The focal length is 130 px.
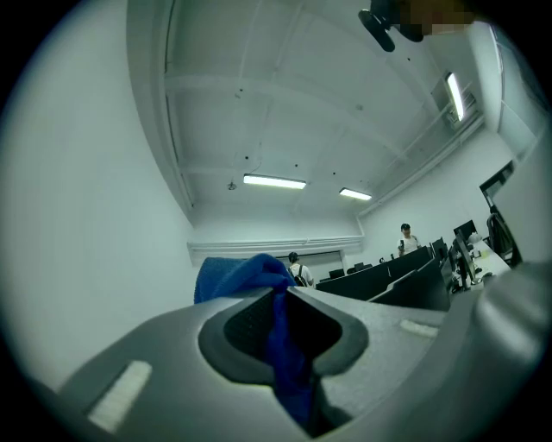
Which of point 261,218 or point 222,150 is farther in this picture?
point 261,218

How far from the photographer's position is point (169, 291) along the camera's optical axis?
140.0 centimetres

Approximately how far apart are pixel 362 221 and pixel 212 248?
15.098 ft

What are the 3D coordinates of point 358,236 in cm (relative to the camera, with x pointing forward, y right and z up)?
(373.8, 260.5, -48.6)

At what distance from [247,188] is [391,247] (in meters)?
4.272

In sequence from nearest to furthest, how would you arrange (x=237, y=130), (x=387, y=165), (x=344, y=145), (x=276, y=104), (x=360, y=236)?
1. (x=276, y=104)
2. (x=237, y=130)
3. (x=344, y=145)
4. (x=387, y=165)
5. (x=360, y=236)

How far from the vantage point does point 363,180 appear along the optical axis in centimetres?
317.5

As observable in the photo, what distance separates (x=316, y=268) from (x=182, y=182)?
3971 mm

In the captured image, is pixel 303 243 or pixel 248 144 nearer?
pixel 248 144

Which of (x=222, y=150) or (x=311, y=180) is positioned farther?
(x=311, y=180)

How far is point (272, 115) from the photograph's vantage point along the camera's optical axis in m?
1.721

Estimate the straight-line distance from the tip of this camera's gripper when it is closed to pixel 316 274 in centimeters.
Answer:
380.3

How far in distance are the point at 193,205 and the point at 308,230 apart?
10.326ft

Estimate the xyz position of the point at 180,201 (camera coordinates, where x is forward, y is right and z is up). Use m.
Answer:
(2.369, -2.022, 0.426)

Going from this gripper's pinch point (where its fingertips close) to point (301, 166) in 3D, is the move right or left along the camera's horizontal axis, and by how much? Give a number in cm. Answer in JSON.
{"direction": "right", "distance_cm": 53.7}

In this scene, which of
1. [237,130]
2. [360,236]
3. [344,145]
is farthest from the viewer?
[360,236]

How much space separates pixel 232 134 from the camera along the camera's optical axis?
1.912 m

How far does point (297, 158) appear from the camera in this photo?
251.8 cm

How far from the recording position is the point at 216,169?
226.9 cm

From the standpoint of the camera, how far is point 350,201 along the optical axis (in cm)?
385.7

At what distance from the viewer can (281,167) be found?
269.2 centimetres

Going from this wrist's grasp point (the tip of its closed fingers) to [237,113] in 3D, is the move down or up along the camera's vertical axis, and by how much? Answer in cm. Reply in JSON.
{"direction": "up", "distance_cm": 172.3}

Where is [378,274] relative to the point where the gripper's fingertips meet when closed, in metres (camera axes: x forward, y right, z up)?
(0.440, 0.521, -0.220)

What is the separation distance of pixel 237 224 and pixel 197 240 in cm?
102.1

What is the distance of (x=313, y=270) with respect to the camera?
3.476m

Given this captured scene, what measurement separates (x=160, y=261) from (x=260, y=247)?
1.984m

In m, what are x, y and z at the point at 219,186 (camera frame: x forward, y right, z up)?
(2.810, -1.318, 0.826)
